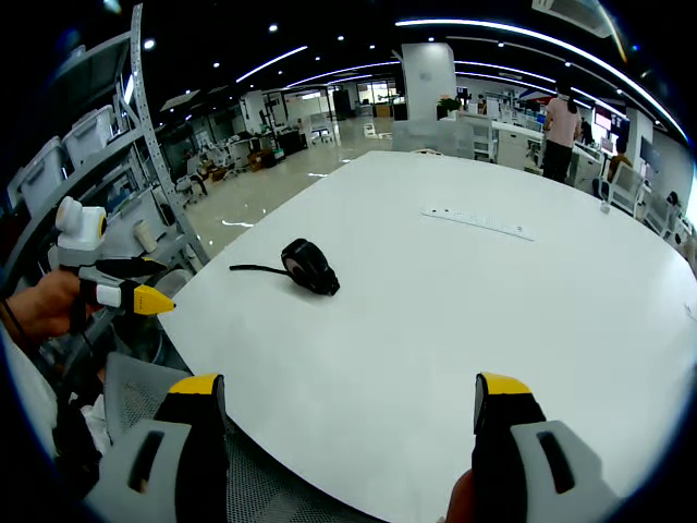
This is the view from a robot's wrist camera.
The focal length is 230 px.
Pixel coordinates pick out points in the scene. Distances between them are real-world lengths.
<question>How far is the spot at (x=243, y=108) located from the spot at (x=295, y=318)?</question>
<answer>~6725mm.</answer>
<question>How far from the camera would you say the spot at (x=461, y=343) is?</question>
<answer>~286mm.</answer>
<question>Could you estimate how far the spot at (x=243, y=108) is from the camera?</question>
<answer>~4561mm.</answer>
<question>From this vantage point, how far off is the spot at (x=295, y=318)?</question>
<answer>~364mm.</answer>
